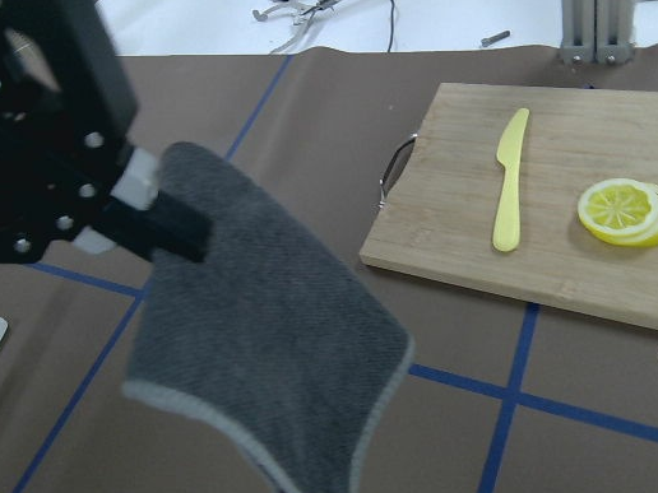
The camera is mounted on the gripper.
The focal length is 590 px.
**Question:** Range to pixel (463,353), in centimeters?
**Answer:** Pixel (463,353) sits about 48.3 cm away.

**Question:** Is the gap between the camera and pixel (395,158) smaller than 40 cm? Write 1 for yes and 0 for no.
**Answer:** 0

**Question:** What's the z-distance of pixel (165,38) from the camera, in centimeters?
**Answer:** Estimated at 121.9 cm.

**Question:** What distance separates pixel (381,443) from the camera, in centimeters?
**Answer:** Roughly 46.2 cm from the viewpoint.

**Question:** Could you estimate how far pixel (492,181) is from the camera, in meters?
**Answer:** That's 0.556 m.

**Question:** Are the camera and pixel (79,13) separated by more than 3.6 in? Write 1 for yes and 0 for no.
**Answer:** 1

